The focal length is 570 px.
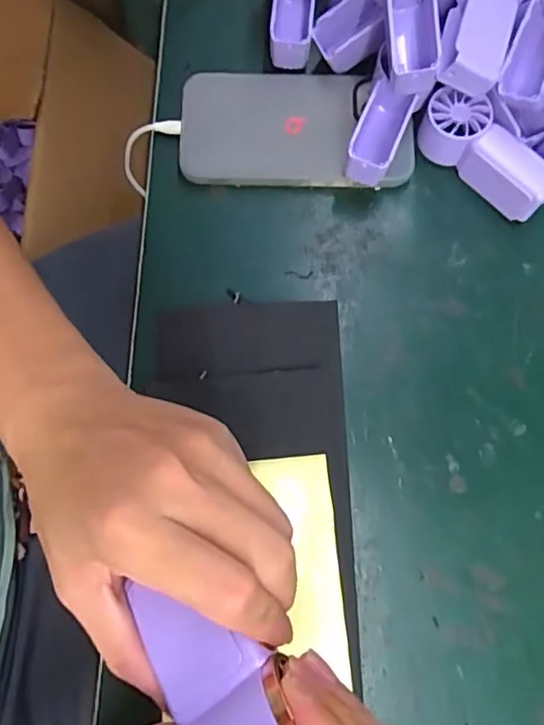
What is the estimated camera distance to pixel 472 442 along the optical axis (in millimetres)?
346

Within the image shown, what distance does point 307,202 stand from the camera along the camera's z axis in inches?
14.60

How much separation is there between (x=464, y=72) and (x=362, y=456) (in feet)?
0.763

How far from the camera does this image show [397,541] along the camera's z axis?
33.6 cm

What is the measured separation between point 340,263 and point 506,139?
0.126m

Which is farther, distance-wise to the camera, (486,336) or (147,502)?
(486,336)

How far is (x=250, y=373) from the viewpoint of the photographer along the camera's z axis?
34.0cm

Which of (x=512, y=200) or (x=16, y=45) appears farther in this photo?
(x=16, y=45)

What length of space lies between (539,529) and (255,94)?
318 mm

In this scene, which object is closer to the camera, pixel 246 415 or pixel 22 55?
pixel 246 415

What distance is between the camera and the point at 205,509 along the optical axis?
7.82 inches

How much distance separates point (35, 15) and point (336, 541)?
0.718m

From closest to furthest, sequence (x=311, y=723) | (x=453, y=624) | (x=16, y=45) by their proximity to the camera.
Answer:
(x=311, y=723)
(x=453, y=624)
(x=16, y=45)

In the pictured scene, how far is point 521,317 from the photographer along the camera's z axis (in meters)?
0.360

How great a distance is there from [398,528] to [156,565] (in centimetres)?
18.8

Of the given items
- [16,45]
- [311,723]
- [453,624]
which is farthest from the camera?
[16,45]

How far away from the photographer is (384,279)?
0.359m

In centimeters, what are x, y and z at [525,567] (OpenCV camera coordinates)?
(14.3, 11.4, 33.4)

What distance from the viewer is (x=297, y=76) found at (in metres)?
0.369

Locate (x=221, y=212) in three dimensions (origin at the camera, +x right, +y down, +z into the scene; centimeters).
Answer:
(-3.4, -10.2, 37.4)

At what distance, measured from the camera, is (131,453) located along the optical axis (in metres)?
0.207

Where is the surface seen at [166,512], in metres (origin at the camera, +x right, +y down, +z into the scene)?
(-0.035, 0.049, 0.194)

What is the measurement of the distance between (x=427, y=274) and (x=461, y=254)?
0.088ft
